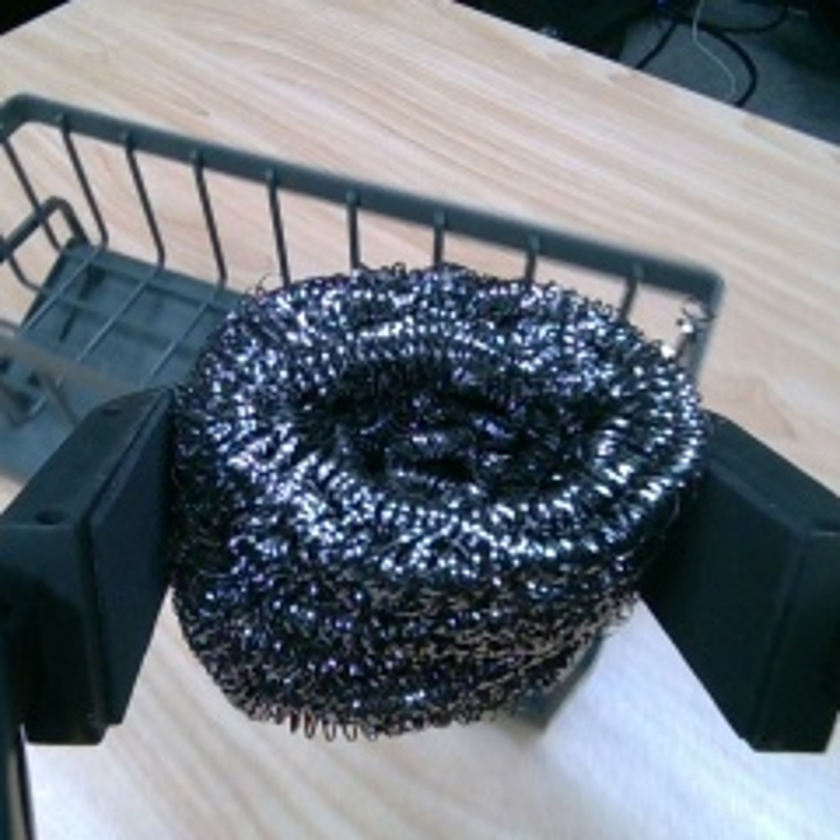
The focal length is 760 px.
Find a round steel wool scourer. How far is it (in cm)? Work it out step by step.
Location: (442, 428)
Endpoints: (181, 496), (674, 509)
Span in pixels = √((674 − 181)² + (509 − 496)²) = 493 px
Physical span ≈ 5.4 cm
Distance from the camera = focal length × physical span / span in pixels = 760 × 5.4 / 493 = 8.3 cm
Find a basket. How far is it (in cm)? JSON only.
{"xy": [61, 257], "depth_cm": 29.9}
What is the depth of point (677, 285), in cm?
19.2
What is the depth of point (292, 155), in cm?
39.4
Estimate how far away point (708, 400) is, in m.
0.288
